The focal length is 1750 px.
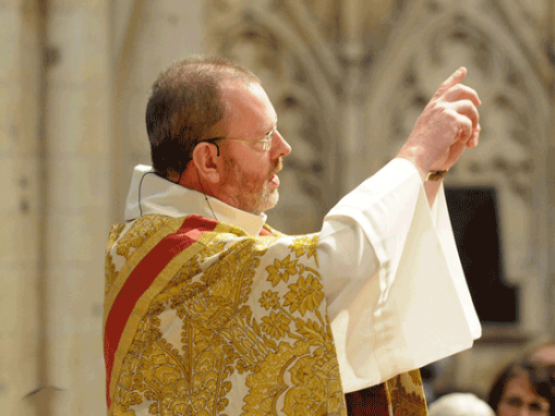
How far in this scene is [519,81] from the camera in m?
8.93

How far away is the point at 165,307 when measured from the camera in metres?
2.54

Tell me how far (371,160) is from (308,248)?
6.26m

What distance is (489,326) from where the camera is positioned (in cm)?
902

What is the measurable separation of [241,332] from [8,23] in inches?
177

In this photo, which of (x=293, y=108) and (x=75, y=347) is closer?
(x=75, y=347)

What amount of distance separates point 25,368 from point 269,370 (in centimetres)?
448

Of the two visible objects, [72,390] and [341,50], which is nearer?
[72,390]

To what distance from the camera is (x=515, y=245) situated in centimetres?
902

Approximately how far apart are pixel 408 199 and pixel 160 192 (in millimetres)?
463

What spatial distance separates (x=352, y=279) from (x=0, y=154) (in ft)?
14.6

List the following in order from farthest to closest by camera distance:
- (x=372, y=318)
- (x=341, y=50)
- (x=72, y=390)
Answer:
(x=341, y=50) > (x=72, y=390) > (x=372, y=318)

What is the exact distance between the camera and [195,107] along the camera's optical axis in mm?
2663

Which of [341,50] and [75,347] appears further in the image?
[341,50]

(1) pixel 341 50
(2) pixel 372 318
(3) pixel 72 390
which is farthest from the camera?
(1) pixel 341 50

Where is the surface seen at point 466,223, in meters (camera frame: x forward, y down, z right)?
(9.03, 0.08, 0.98)

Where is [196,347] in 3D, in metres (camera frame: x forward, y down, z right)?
(2.50, 0.20, -0.12)

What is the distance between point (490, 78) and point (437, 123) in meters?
6.40

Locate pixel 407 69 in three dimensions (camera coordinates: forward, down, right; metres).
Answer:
(8.86, -0.71, 0.66)

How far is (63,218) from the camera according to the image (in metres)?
7.01

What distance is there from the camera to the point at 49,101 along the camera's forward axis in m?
7.00

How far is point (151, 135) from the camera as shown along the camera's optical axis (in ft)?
9.17

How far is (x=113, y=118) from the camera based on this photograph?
7446mm
